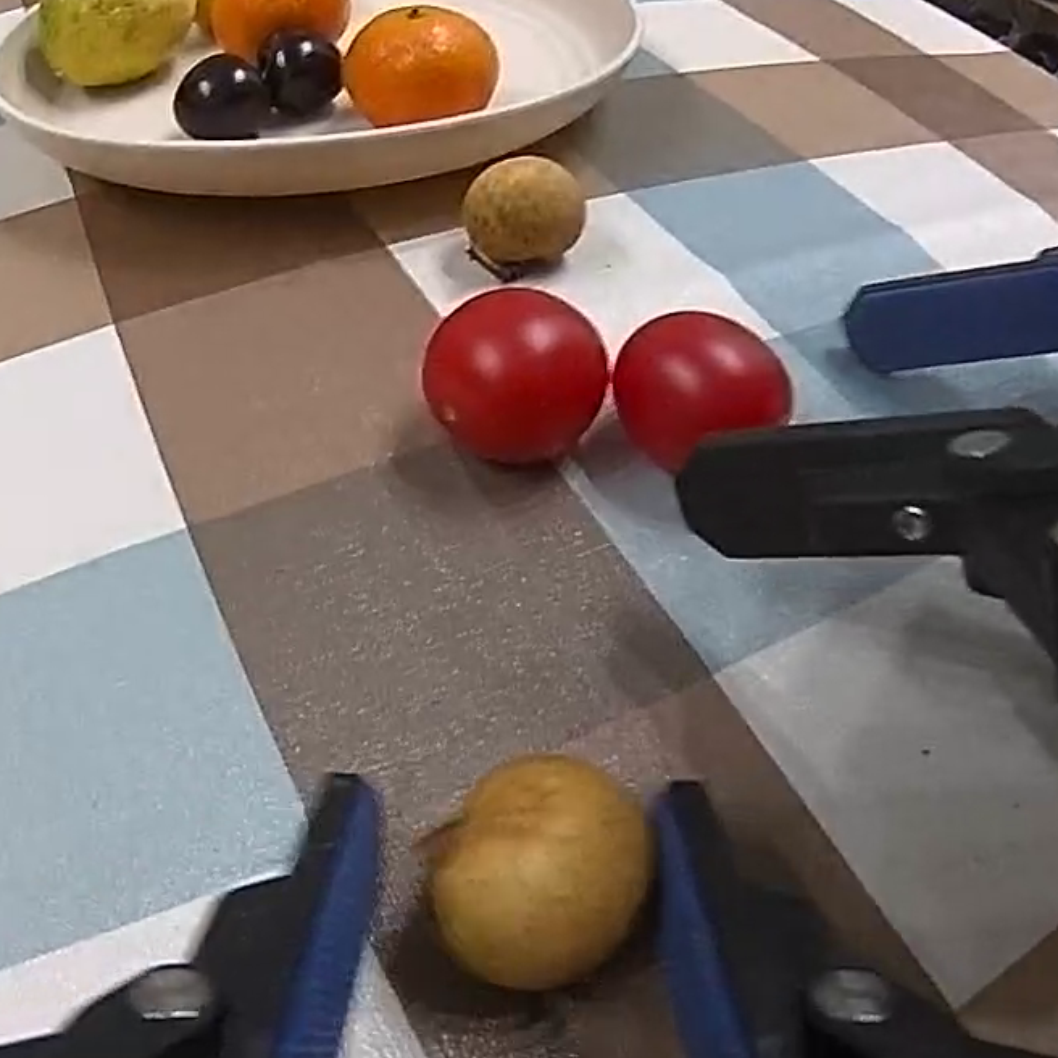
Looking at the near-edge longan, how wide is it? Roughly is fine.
0.03 m

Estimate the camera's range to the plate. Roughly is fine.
0.31 m

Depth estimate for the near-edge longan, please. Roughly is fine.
0.10 m

